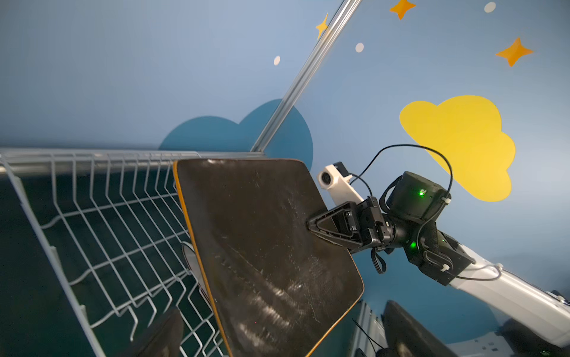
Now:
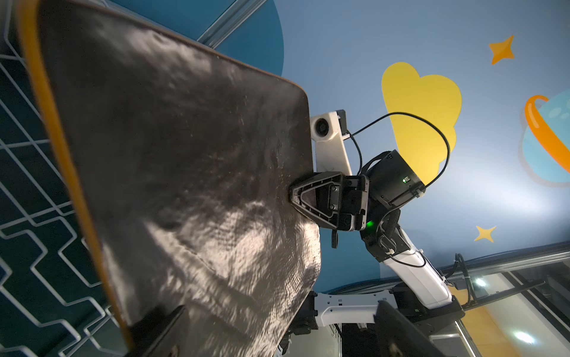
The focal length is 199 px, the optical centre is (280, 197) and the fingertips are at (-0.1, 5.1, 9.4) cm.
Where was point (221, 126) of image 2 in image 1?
[245, 190]
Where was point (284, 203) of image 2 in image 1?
[305, 232]
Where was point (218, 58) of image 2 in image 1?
[237, 160]
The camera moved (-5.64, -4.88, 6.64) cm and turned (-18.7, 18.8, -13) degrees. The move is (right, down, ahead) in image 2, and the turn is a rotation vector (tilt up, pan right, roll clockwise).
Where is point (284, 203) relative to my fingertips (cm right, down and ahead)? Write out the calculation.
Match in image 1: (305, 232)
Lens distortion: small
With the camera's turn undone = (305, 232) rotated by (18.7, -18.8, 13) degrees = (238, 164)
Shift in x = 238 - 284 = -46 px
Pixels from centre = 238 - 280 = -42 px
Depth = (focal length * move right - pixels from centre * move ahead) / shift = (199 * (-5.64) - (-42) * 6.64) / (-46) = (-1122.36 - (-278.88)) / (-46) = -843.48 / (-46) = 18.3 cm
Right of the camera = (x - centre x) * depth / focal length = (284 - 280) * 18.3 / 199 = 0.4 cm
Down from the camera = (y - centre y) * depth / focal length = (203 - 197) * 18.3 / 199 = 0.6 cm
From the fingertips = (right, down, depth) - fingertips = (0.4, 0.6, 18.3) - (-0.1, 5.1, 9.4) = (0.5, -4.5, 8.9) cm
Between the fingers? no
